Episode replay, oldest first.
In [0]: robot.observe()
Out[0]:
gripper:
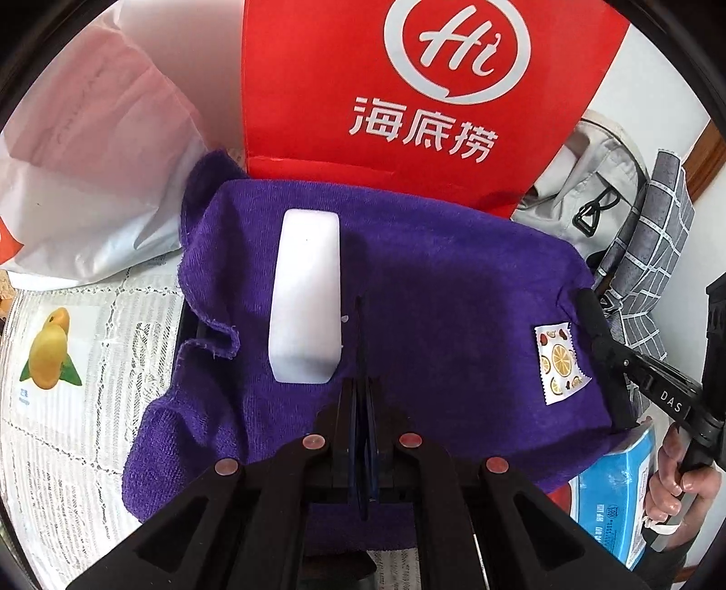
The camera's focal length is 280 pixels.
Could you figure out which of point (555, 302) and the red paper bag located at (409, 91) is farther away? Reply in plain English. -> Of point (555, 302) and the red paper bag located at (409, 91), the camera is farther from point (555, 302).
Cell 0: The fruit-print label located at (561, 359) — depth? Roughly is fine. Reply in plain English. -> The fruit-print label located at (561, 359) is at a depth of 7 inches.
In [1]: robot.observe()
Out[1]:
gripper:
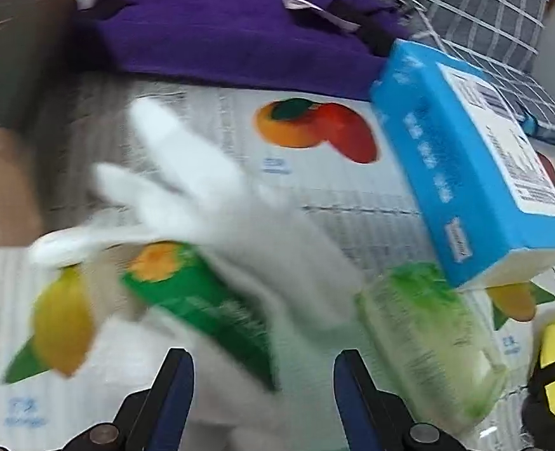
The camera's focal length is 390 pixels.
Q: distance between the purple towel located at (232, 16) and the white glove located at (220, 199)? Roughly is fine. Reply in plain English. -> The distance from the purple towel located at (232, 16) to the white glove located at (220, 199) is 8 inches.
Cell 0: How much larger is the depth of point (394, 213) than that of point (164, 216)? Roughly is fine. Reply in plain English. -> Subtracting the depth of point (164, 216) from that of point (394, 213) gives 2 inches.
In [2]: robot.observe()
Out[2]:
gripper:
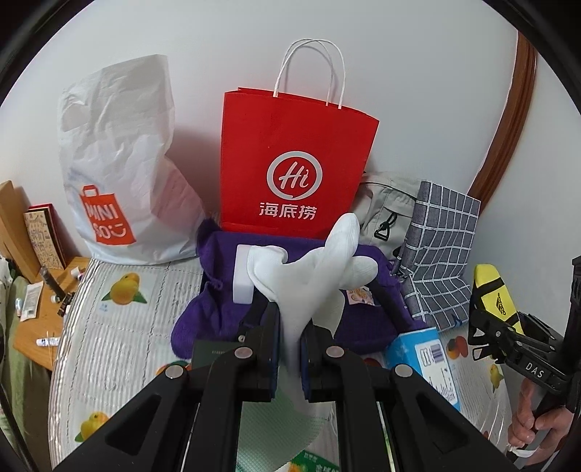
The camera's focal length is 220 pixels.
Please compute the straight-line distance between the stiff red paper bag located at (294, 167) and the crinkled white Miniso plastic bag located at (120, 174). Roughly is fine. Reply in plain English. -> The stiff red paper bag located at (294, 167) and the crinkled white Miniso plastic bag located at (120, 174) are 9 inches apart.
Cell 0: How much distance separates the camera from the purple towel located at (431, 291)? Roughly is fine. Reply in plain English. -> In camera coordinates, the purple towel located at (431, 291) has a depth of 8 inches.
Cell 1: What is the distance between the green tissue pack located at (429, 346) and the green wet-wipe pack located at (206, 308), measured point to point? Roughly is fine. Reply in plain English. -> The distance of the green tissue pack located at (429, 346) from the green wet-wipe pack located at (206, 308) is about 3 inches.
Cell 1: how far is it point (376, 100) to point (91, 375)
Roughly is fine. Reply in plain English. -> The real-world distance between point (376, 100) and point (91, 375) is approximately 10 inches.
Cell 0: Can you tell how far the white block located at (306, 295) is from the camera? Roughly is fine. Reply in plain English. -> The white block located at (306, 295) appears at a camera distance of 5 inches.
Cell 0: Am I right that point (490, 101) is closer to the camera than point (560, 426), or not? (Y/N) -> Y
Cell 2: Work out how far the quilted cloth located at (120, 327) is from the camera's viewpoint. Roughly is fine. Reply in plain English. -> Measured from the camera, the quilted cloth located at (120, 327) is 10 inches away.
